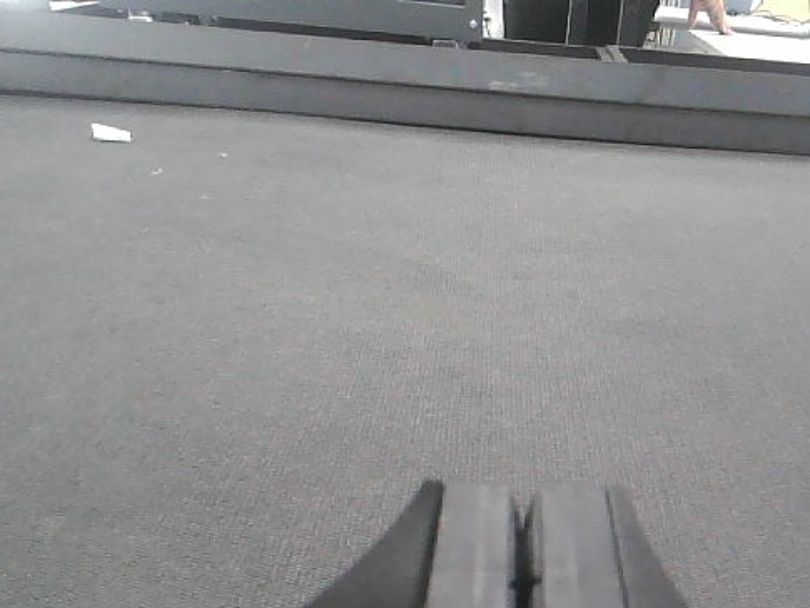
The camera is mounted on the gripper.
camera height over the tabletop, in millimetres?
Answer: 199
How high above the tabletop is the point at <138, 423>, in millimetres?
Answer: 0
